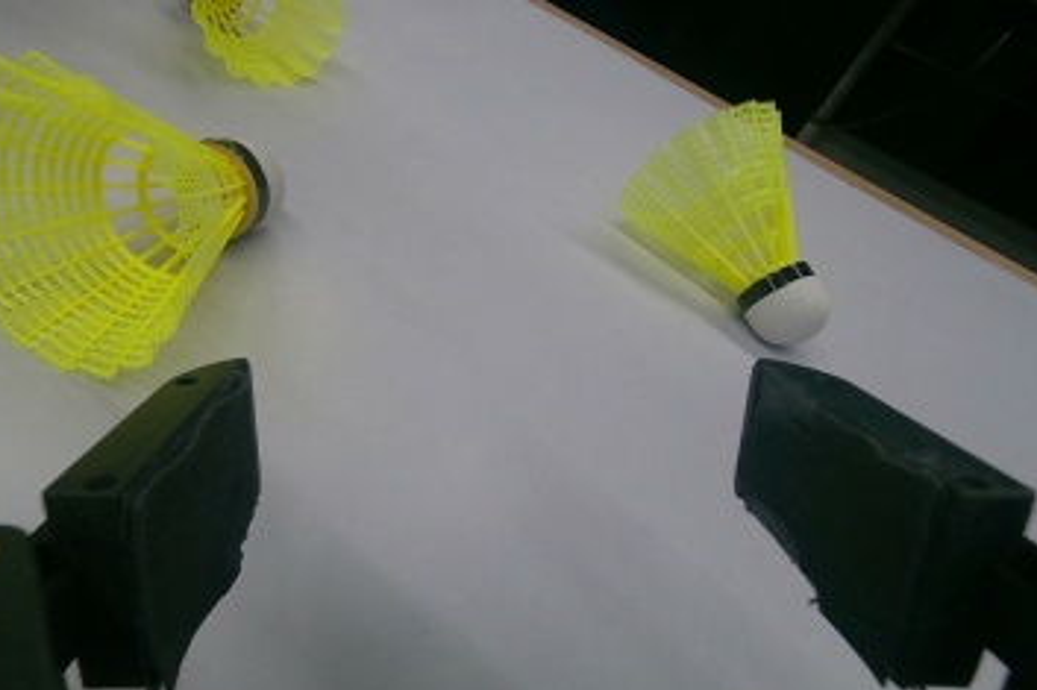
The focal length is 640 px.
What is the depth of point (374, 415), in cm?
15.9
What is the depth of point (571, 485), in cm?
16.1
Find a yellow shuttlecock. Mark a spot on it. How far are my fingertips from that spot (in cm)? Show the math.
Where the fingertips would meet: pixel (496, 389), depth ≈ 11.2 cm
Yellow shuttlecock: pixel (95, 207), depth ≈ 15.9 cm
Ahead = object depth − fingertip depth = 15.9 − 11.2 = 4.7 cm
Right of the fingertips ≈ -9.6 cm
Down from the fingertips ≈ -4.3 cm
Total distance = √(ahead² + right² + down²) = √(4.7² + (-9.6)² + (-4.3)²) = 11.5 cm
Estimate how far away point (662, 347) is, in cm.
21.2
